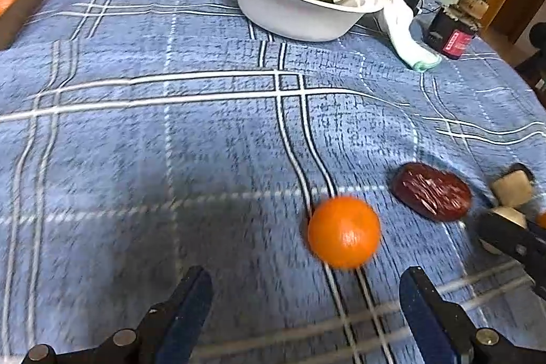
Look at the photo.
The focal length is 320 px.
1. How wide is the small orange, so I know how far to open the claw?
0.034 meters wide.
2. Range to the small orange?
Maybe 0.138 meters.
